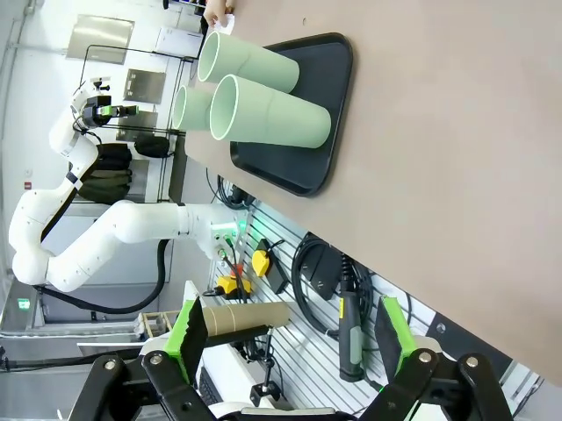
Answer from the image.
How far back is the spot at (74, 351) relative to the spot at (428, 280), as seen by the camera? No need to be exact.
8 feet
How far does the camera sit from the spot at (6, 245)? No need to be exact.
11 feet
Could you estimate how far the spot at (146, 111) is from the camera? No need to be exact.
12 feet
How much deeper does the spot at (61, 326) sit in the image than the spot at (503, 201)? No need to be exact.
10 feet
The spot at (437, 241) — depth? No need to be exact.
1 foot
